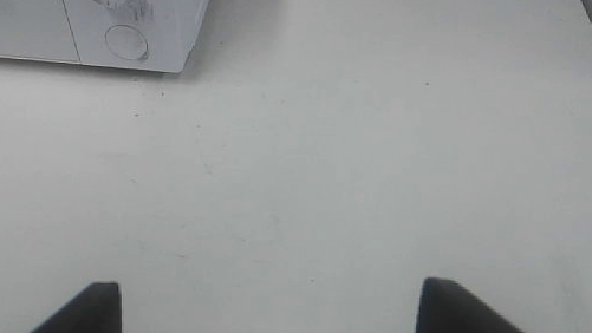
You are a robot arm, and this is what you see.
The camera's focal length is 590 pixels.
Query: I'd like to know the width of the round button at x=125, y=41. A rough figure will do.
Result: roughly 4 cm
